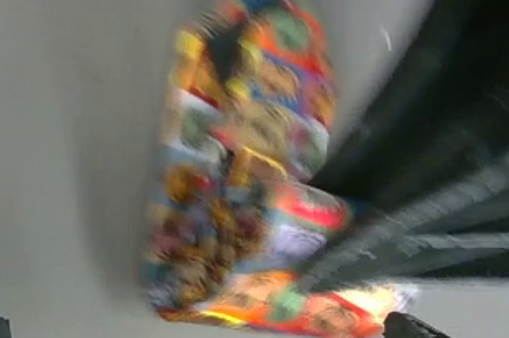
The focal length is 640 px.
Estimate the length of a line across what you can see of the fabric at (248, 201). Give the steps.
True size ≈ 12.1 cm
Endpoints: (188, 25), (294, 334)
Size in pixels = sqrt((294 - 188)^2 + (334 - 25)^2) = 327 px
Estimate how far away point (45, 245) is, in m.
0.21
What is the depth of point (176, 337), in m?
0.24
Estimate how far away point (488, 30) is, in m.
0.16
